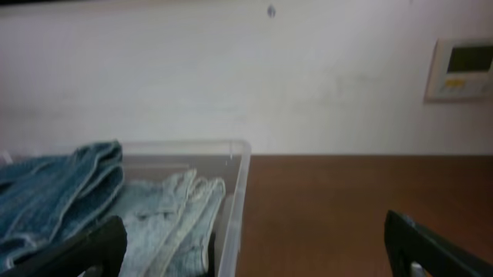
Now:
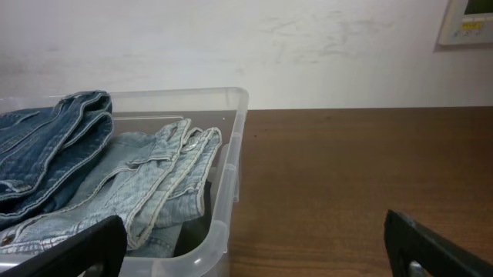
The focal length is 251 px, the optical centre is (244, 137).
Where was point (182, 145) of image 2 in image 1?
[188, 197]
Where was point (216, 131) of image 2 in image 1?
[220, 183]
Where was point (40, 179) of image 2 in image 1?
[55, 232]
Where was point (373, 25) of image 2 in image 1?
[366, 79]
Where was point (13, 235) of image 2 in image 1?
out of view
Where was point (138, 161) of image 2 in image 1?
[146, 212]
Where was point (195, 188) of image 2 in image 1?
[200, 244]
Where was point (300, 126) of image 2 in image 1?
[300, 173]
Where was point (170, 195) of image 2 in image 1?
[177, 251]
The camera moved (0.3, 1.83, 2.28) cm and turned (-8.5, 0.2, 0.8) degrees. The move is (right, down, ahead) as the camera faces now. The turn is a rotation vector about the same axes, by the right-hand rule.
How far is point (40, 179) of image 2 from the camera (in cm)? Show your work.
Match in image 1: (55, 232)
Lens distortion: small
Without the rotation = (55, 232) rotated by (8.5, -0.2, -0.8) degrees = (63, 194)
Disparity in x = 63 - 40 = 23 px
Pixels from centre = 63 - 244 = -181 px
Depth = (focal length * move right - pixels from centre * move ahead) / disparity = (251 * 0.3 - (-181) * 2.28) / 23 = (75.3 - (-412.68)) / 23 = 487.98 / 23 = 21.2 cm
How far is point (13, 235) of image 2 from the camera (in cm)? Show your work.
Match in image 1: out of view, so can't triangulate
Estimated depth ≈ 17.3 cm
